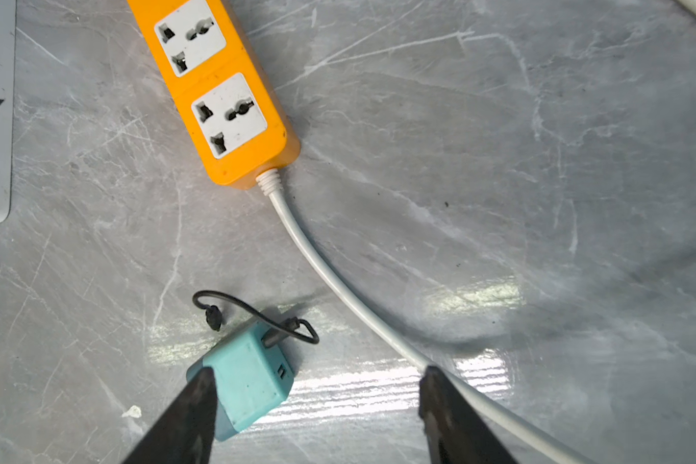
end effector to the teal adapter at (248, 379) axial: 0.059 meters
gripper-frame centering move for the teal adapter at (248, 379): 0.038 meters left, 0.078 meters down
